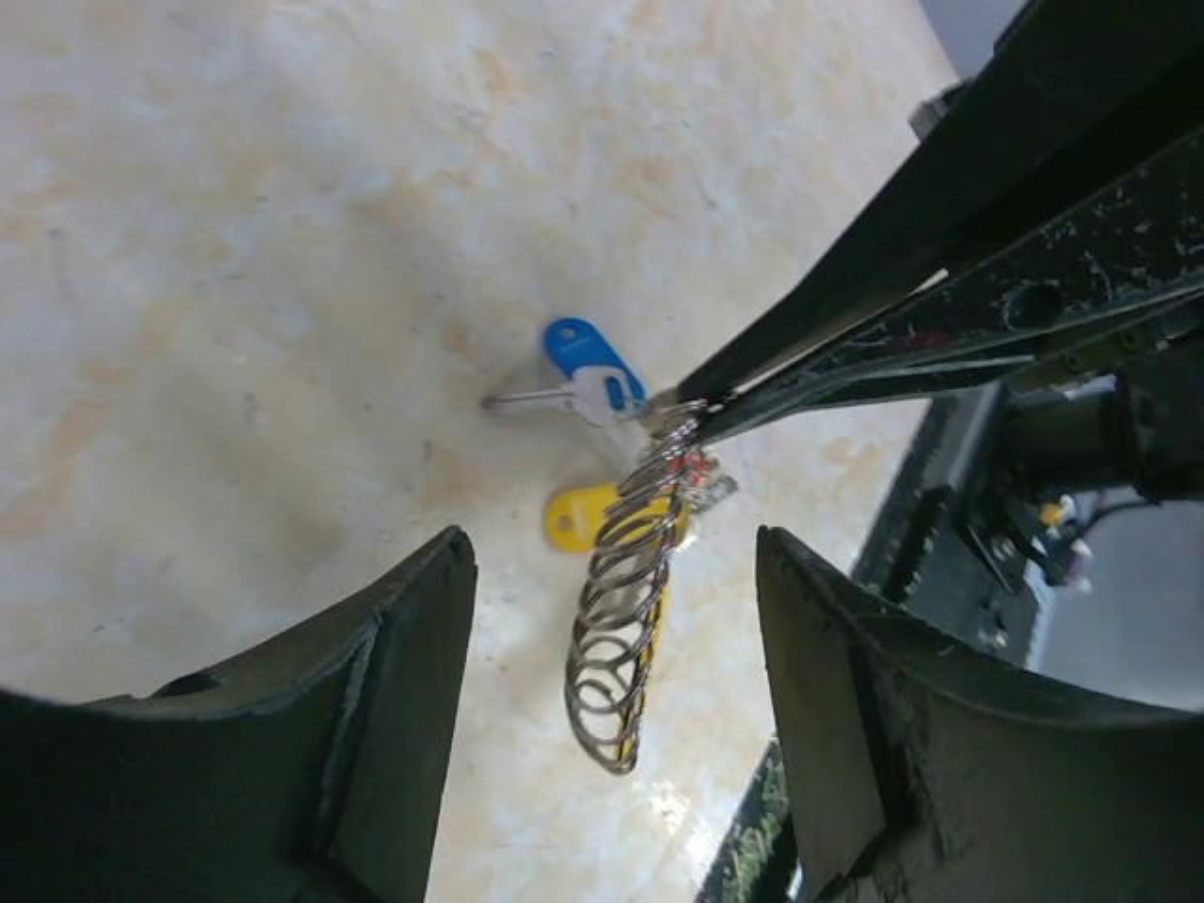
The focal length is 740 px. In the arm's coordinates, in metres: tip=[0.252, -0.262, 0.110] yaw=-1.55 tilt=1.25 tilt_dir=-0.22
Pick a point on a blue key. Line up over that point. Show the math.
Blue key: at (574, 347)
Where the gripper would land: (435, 593)
Offset right in the image ≈ 0.046 m
Offset up in the image ≈ 0.094 m
Image right, in the arm's axes = (cos(yaw), sin(yaw)) = (cos(-1.55), sin(-1.55)) = (0.021, -1.000)
Image up, in the arm's axes = (-sin(yaw), cos(yaw)) = (1.000, 0.021)
Move = offset right * image right + offset up * image up = 0.046 * (0.021, -1.000) + 0.094 * (1.000, 0.021) = (0.095, -0.044) m
New position = tip + move = (0.252, -0.262) + (0.095, -0.044) = (0.347, -0.306) m
Length of the move = sqrt(0.095^2 + (-0.044)^2) = 0.105 m
Lined up already (within 0.02 m)? 0.105 >= 0.02, so no
